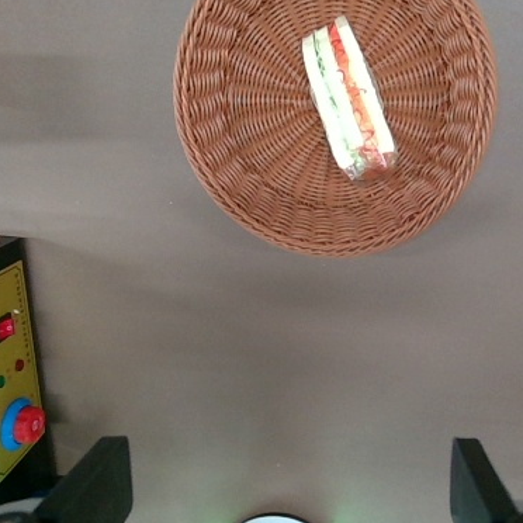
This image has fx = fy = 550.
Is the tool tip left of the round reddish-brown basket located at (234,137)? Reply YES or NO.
NO
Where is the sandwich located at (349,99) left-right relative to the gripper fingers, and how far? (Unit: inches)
1 in right
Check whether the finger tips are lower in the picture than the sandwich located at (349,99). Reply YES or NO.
YES
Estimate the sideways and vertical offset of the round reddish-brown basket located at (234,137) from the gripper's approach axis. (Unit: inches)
3 in left, 5 in up
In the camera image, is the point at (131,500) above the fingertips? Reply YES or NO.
NO
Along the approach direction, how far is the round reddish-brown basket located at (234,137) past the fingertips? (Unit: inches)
16 in
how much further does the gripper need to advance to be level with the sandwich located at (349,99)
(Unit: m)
0.32 m
